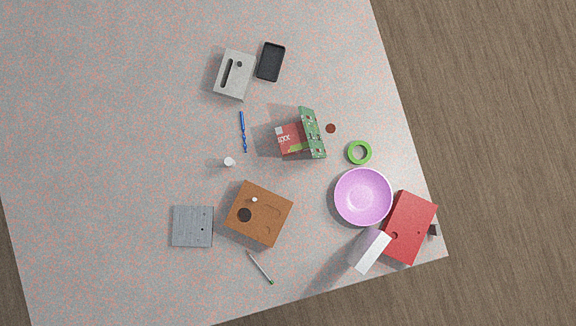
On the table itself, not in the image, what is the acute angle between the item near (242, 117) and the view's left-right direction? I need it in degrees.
83

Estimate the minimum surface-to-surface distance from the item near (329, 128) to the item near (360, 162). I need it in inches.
1.7

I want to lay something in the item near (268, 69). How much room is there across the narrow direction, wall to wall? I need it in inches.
1.7

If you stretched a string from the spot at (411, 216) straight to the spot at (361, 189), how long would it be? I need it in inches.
4.6

